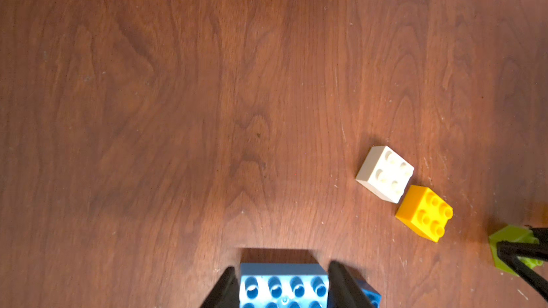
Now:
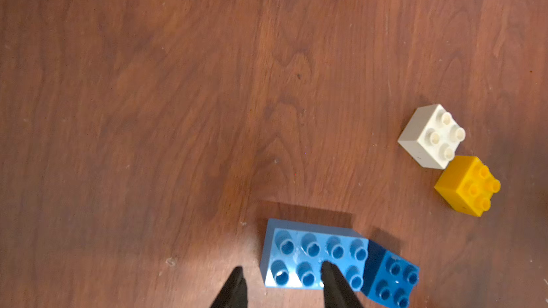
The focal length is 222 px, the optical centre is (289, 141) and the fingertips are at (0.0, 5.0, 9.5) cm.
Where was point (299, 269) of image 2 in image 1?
out of view
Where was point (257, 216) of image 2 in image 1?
[229, 262]
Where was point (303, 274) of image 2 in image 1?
out of view
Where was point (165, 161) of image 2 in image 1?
[145, 224]
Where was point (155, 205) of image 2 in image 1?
[139, 263]
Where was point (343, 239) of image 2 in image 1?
[305, 279]
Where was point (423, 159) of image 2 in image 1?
[379, 194]
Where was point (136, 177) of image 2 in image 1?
[121, 241]
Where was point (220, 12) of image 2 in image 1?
[185, 92]
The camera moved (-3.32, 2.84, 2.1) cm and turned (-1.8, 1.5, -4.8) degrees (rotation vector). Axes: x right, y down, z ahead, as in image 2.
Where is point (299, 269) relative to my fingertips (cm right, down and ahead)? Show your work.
In image 1: out of view, so can't triangulate
Depth by eye ≈ 12.5 cm
Right of the camera ≈ 0.6 cm
Down from the camera ≈ 6.8 cm
Offset = (right, down, depth) − fingertips = (0.6, 6.8, 12.5) − (0.0, 5.0, 9.5) = (0.6, 1.8, 3.0) cm
If I closed now, would that point be between the fingertips? no
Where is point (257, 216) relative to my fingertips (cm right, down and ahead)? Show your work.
In image 1: (229, 262)
Lens distortion: small
Without the rotation = (229, 262) rotated by (1.8, -1.5, 4.8) degrees = (214, 248)
Disparity in x = 214 − 257 = -43 px
Pixels from centre = 214 − 289 = -75 px
Depth = (focal length × move right − pixels from centre × move ahead) ÷ disparity = (222 × (-3.32) − (-75) × 2.1) ÷ (-43) = (-737.04 − (-157.5)) ÷ (-43) = -579.54 ÷ (-43) = 13.5 cm
Right of the camera ≈ -1.9 cm
Down from the camera ≈ 4.3 cm
Offset = (right, down, depth) − fingertips = (-1.9, 4.3, 13.5) − (0.0, 5.0, 9.5) = (-1.9, -0.7, 4.0) cm
If I closed now, would that point be between the fingertips? no
